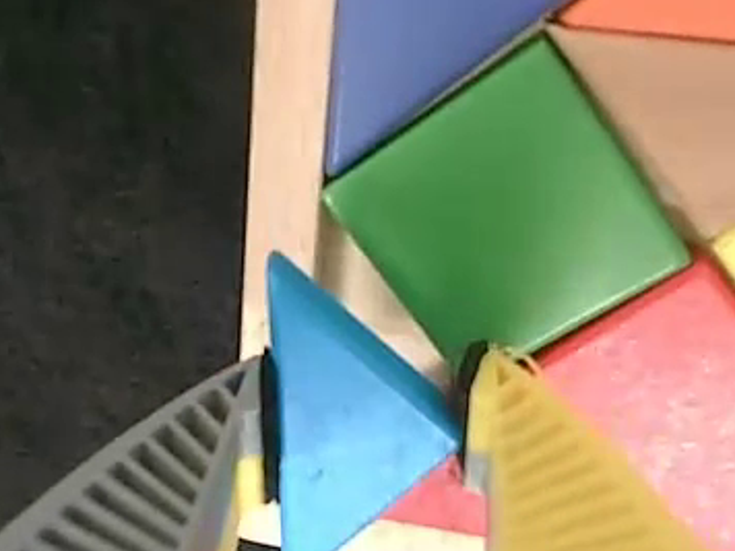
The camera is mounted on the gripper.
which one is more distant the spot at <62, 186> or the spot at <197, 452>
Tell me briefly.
The spot at <62, 186>, by depth.
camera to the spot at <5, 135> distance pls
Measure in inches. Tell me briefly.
Roughly 5.5 in from the viewpoint.
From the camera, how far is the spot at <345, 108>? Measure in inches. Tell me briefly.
5.0 in or so.
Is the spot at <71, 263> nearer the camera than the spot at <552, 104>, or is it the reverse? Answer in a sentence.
The nearer one is the spot at <552, 104>.
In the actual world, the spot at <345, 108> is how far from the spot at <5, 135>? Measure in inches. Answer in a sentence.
It's about 2.1 in.
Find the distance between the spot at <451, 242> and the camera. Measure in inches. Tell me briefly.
5.2 in.
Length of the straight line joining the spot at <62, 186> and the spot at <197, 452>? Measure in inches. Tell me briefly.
Looks like 2.2 in.
